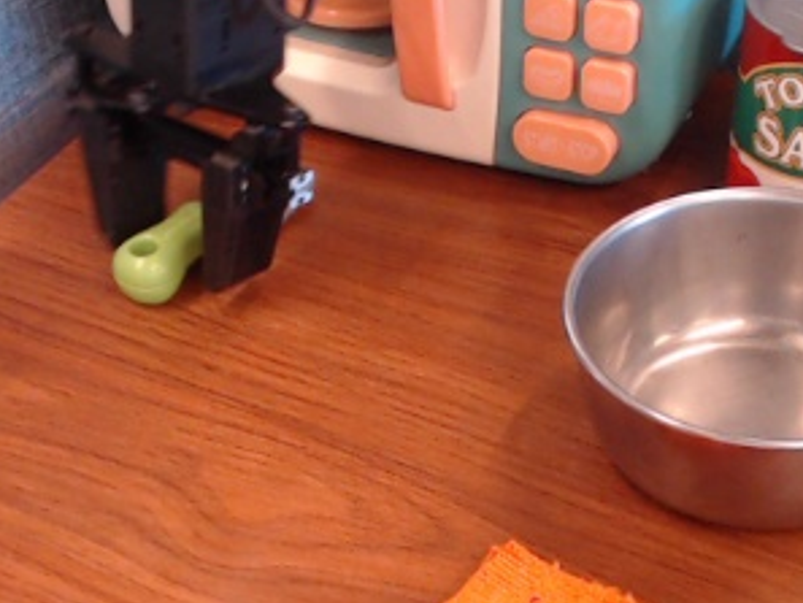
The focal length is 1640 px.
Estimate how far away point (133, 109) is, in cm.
54.7
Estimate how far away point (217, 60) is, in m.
0.520
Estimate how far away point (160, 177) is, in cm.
57.6
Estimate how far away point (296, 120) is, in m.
0.506
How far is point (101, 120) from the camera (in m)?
0.543
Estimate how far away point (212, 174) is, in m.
0.521
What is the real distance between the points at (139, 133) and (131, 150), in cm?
1.2
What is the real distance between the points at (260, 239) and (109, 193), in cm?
5.6
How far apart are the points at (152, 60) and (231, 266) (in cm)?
6.8
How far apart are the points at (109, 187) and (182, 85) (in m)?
0.057
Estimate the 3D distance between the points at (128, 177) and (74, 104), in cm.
3.1
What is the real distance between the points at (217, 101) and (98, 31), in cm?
7.0
